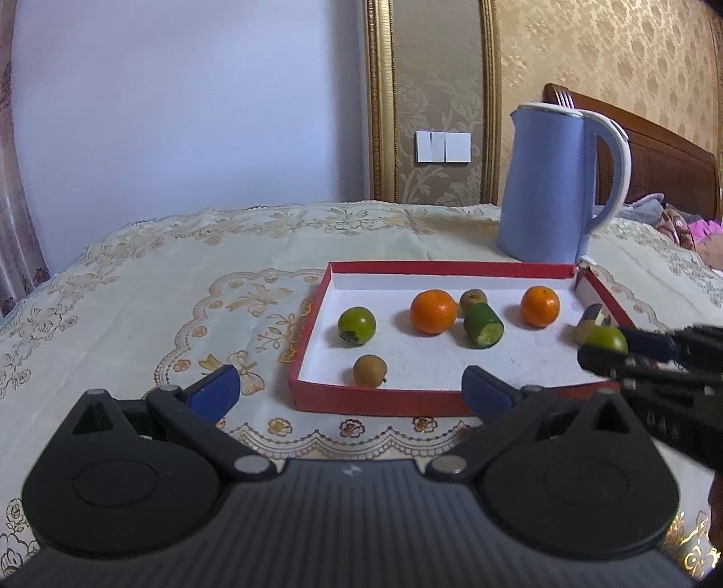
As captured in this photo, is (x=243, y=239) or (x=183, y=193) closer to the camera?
(x=243, y=239)

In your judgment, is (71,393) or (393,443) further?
(71,393)

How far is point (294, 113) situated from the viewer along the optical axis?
87.5 cm

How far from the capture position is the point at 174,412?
3.02 inches

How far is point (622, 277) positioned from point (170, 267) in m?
0.714

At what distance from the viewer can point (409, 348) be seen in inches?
11.88

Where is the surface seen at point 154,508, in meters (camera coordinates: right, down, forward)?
(-0.036, 0.041, 0.044)

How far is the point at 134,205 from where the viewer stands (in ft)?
2.941

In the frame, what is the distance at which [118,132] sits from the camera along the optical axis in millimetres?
780

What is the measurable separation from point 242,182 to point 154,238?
0.414m

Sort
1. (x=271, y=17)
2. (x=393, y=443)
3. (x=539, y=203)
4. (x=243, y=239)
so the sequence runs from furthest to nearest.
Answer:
1. (x=271, y=17)
2. (x=243, y=239)
3. (x=539, y=203)
4. (x=393, y=443)

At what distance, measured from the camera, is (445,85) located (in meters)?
0.816

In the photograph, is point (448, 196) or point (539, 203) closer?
point (539, 203)

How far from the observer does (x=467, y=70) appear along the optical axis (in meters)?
0.797

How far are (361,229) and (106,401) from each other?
20.50 inches

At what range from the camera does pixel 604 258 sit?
0.455m

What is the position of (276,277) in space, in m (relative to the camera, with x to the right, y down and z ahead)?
(-0.097, -0.011, 0.435)

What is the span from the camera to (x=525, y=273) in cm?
36.8

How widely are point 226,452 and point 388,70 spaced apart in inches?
36.74

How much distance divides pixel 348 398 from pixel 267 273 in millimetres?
261

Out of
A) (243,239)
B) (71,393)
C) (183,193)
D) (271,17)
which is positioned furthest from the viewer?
(183,193)

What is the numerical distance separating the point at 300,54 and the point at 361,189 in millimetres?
463

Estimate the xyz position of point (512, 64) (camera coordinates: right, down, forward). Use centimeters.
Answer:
(53.0, -72.8, 83.7)
